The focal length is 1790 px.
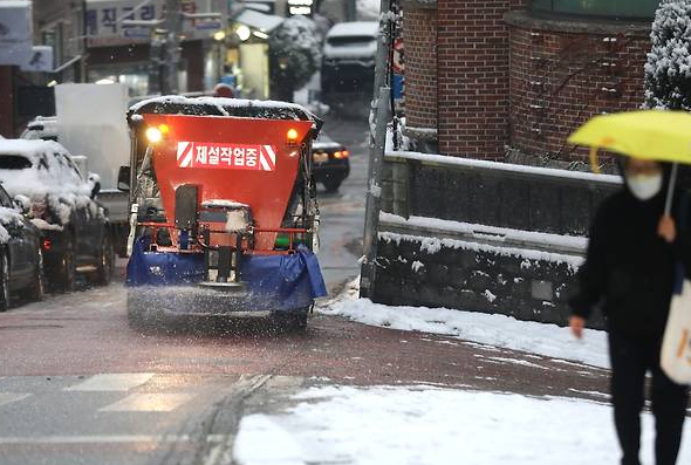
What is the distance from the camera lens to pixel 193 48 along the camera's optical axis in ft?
214

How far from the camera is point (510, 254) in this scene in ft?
57.1

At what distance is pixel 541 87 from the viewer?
20.1 m

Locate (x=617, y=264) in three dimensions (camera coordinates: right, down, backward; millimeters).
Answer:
(1206, 140, -7924)

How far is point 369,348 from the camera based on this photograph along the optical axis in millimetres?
14950

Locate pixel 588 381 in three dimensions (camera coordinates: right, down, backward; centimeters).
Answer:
(189, 115, -1388)

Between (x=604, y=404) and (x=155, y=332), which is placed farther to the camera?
(x=155, y=332)

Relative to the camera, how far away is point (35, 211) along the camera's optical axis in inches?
844

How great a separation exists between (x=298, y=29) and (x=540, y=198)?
166 feet

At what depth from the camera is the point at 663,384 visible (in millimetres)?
7879

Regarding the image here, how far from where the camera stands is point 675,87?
1626 centimetres

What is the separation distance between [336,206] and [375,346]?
22858mm

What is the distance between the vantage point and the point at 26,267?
65.1ft

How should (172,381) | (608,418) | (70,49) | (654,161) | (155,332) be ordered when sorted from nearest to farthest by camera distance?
(654,161), (608,418), (172,381), (155,332), (70,49)

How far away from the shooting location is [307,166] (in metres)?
16.8

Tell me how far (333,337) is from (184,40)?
1829 inches

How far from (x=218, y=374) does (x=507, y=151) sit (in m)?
9.74

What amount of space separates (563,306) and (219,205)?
11.2 feet

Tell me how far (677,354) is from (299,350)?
7.16 m

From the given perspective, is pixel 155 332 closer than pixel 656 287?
No

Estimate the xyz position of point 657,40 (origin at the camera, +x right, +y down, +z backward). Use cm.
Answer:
(291, -179, -1671)

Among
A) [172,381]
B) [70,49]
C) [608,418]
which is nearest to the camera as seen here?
[608,418]

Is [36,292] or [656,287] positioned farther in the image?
[36,292]
